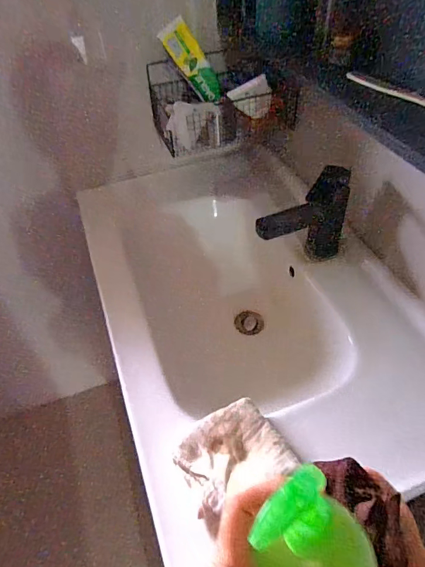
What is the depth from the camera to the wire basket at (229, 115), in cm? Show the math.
Opposite edges: (151, 111), (301, 89)
Real size parallel to the image plane ≈ 31.5 cm
Apparent size = √((301 − 151)² + (111 − 89)²) = 152 px
Focal length ≈ 400 px
Depth = focal length × real size ÷ apparent size = 400 × 31.5 ÷ 152 = 82.9 cm
